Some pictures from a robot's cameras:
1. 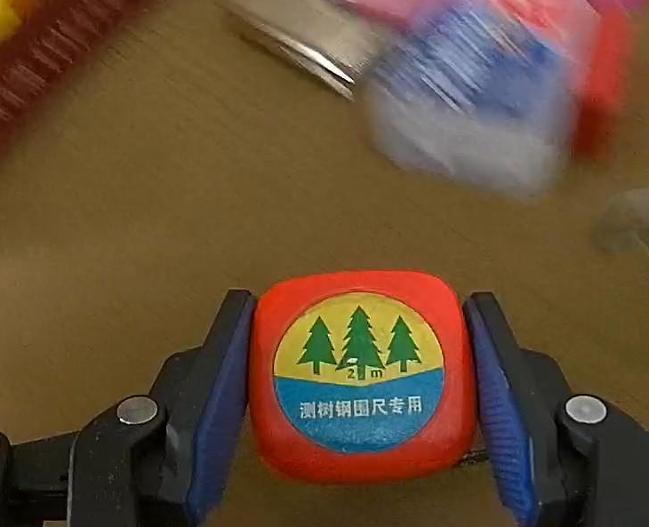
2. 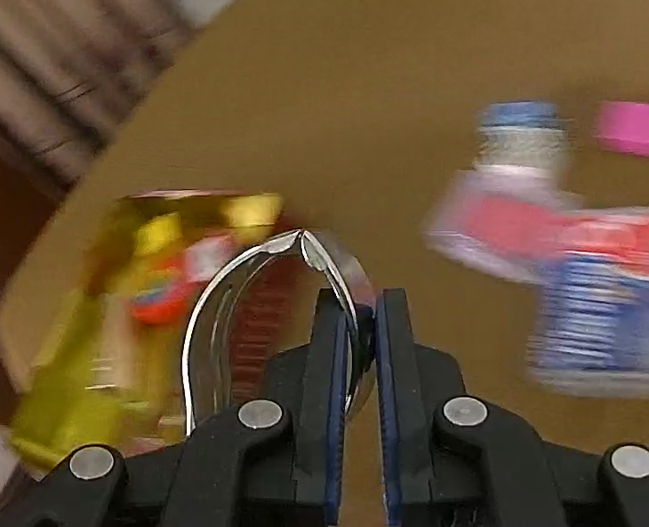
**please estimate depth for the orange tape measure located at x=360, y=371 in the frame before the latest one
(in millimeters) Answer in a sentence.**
From where the picture was taken, the orange tape measure located at x=360, y=371 in the frame before the latest one is about 98 millimetres away.

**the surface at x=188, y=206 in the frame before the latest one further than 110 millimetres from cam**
yes

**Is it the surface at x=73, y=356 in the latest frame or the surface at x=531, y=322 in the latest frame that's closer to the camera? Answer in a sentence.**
Between the surface at x=73, y=356 in the latest frame and the surface at x=531, y=322 in the latest frame, the lens is nearest to the surface at x=531, y=322 in the latest frame.

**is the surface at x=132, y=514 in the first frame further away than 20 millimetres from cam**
yes

